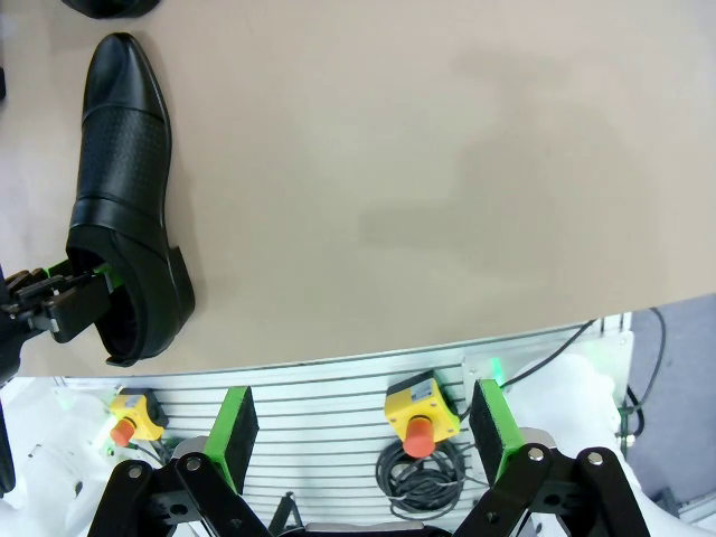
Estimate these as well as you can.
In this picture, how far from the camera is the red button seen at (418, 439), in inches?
17.7 inches
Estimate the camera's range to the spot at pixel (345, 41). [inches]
10.1 inches
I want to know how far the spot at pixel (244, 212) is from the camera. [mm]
321 millimeters
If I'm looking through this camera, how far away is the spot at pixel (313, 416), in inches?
23.2 inches
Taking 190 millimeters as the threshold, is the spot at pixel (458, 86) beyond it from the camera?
yep
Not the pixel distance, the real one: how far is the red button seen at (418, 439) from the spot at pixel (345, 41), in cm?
41.5 centimeters
